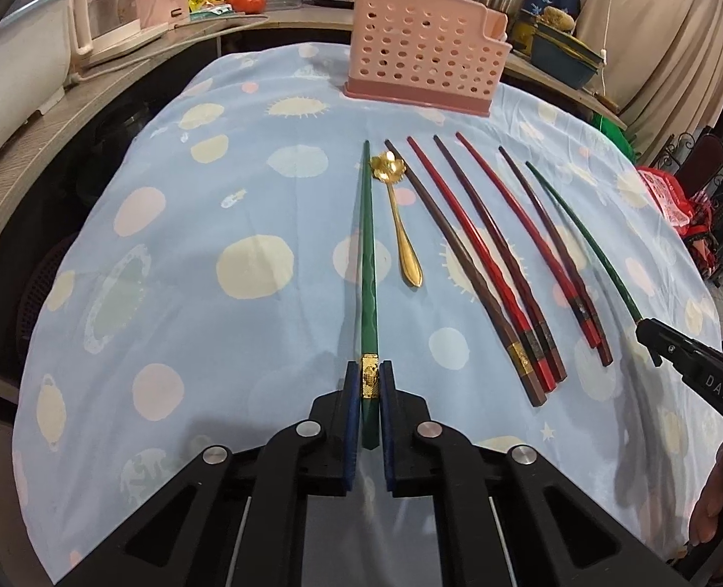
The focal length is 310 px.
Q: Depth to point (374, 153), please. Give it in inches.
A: About 9.5 in.
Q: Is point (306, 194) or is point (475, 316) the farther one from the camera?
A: Point (306, 194) is farther.
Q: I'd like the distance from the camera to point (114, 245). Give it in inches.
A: Somewhere near 6.3 in.
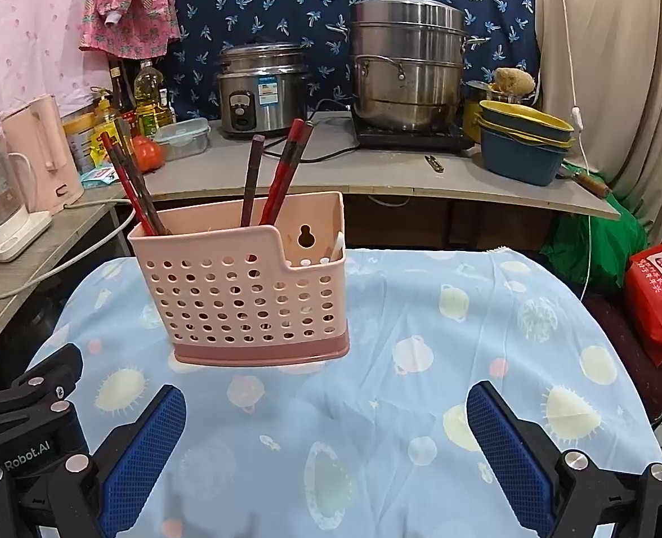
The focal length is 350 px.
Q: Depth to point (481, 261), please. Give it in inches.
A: About 18.4 in.
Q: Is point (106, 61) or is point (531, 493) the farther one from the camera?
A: Point (106, 61) is farther.
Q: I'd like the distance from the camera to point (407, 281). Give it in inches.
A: Somewhere near 15.4 in.
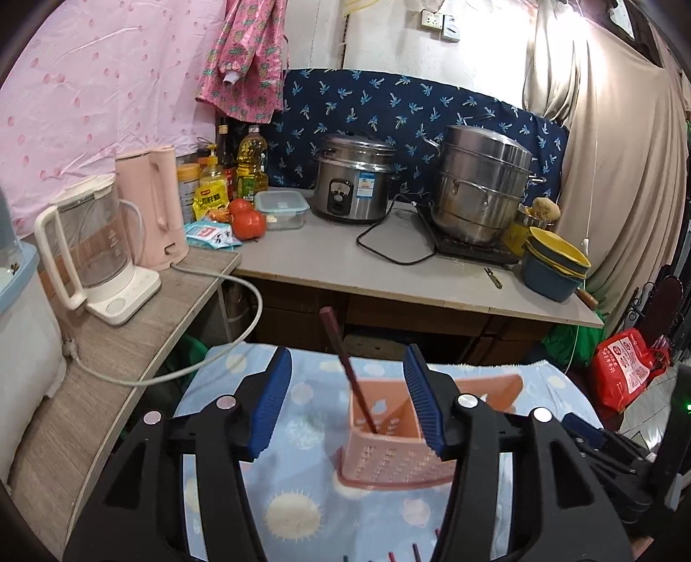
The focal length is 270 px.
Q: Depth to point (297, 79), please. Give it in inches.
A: About 31.1 in.
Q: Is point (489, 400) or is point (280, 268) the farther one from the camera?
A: Point (280, 268) is farther.
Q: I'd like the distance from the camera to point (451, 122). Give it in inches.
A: Somewhere near 32.4 in.
